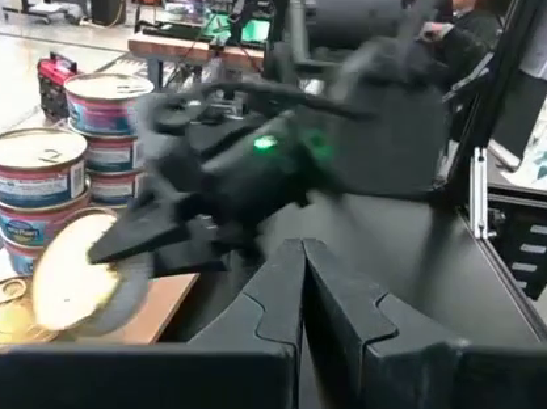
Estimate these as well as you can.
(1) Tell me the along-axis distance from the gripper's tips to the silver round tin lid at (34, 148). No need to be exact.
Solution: About 27cm, forward only.
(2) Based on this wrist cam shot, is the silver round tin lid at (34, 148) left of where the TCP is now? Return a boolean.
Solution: True
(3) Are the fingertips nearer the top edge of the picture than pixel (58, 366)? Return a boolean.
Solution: True.
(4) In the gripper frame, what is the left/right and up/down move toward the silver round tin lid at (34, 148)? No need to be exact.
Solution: Move the gripper 22cm left and 4cm down.
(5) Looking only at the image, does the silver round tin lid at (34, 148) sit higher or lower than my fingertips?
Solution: In the image, the silver round tin lid at (34, 148) appears higher than the fingertips.
